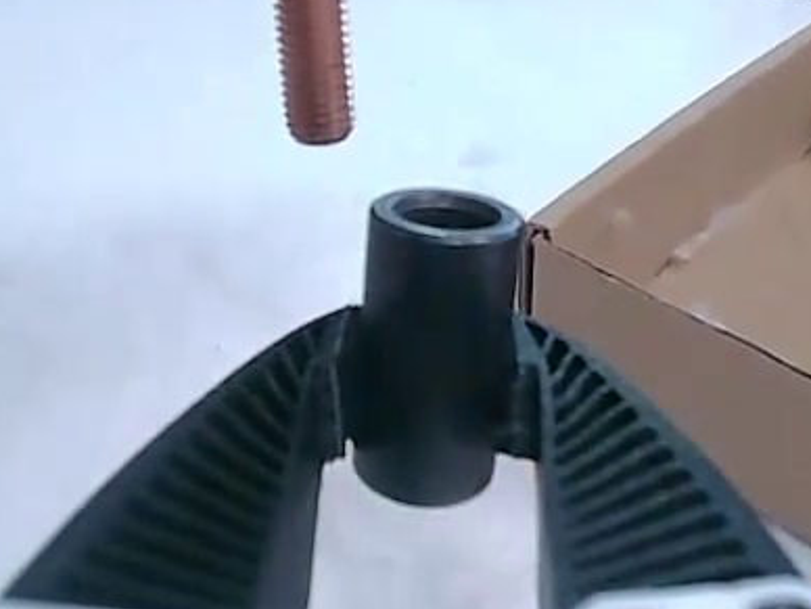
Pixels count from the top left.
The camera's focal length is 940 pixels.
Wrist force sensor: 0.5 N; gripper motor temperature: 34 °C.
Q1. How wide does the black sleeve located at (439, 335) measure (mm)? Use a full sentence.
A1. To fit around the black sleeve located at (439, 335), the fingers should spread 22 mm.

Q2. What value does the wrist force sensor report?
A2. 0.5 N

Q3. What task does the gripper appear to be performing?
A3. The gripper appears to be holding a hollow cylinder near a threaded rod, possibly to fit the two together.

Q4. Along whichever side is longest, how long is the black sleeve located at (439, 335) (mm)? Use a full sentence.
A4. The true length of the black sleeve located at (439, 335), not its pixel size, is 42 mm.

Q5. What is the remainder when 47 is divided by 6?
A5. The remainder is 5.

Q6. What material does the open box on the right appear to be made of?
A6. The box appears to be made of cardboard.

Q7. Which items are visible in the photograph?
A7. A threaded rod, a dark hollow cylinder, two ribbed gripper fingers and a box.

